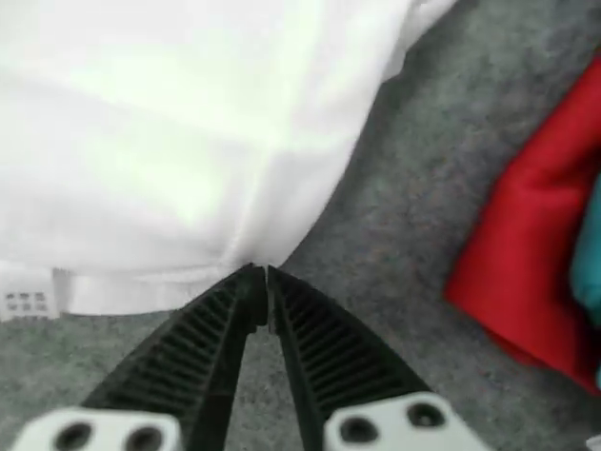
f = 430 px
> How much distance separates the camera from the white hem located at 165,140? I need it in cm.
About 11.3 centimetres
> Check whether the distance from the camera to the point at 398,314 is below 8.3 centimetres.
No
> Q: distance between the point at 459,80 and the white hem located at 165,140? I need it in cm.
About 7.8 centimetres
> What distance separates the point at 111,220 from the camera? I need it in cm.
About 11.7 centimetres
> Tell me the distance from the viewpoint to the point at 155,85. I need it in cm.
About 10.8 centimetres
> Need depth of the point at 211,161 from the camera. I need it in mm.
About 114 millimetres
